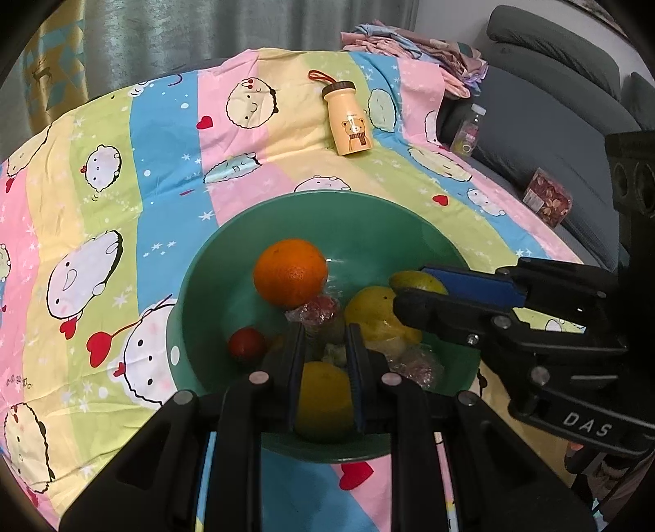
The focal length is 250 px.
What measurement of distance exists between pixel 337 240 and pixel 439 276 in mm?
123

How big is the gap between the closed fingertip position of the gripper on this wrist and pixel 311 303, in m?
0.07

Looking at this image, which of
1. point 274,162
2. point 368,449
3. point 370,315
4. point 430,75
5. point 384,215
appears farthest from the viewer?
point 430,75

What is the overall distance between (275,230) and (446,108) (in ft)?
2.29

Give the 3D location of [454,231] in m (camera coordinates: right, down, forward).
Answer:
(0.174, -0.050, 0.315)

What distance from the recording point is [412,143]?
0.54 m

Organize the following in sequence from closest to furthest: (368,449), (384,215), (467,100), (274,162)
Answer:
(368,449)
(384,215)
(274,162)
(467,100)

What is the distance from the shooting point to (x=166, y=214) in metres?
0.31

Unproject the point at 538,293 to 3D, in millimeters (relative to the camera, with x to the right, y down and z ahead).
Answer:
(111, 14, 98)

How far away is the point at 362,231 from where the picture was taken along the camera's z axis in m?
0.23

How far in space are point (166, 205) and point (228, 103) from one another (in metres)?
0.19

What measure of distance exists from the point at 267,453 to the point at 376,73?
0.67 metres

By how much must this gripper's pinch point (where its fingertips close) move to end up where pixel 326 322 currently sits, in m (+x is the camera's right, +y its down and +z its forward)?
(-0.002, 0.008, 0.062)

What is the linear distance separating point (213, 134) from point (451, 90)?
1.838 ft

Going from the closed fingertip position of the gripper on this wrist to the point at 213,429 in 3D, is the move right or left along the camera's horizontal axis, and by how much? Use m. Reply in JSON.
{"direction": "left", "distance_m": 0.037}

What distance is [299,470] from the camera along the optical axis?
137 mm

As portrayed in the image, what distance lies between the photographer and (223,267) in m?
0.18

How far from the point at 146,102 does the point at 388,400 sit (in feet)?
1.59

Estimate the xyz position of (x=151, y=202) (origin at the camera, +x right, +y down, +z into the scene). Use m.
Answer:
(-0.289, -0.106, 0.326)

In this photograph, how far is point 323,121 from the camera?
1.387 ft

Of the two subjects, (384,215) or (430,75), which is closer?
(384,215)

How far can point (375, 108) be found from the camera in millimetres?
465

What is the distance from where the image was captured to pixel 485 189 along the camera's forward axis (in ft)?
1.46

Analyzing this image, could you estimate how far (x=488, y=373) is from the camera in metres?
0.18

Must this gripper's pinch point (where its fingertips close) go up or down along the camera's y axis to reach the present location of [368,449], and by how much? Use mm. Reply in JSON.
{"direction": "down", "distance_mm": 53}

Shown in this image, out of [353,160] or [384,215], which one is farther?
[353,160]

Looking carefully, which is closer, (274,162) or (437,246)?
(437,246)
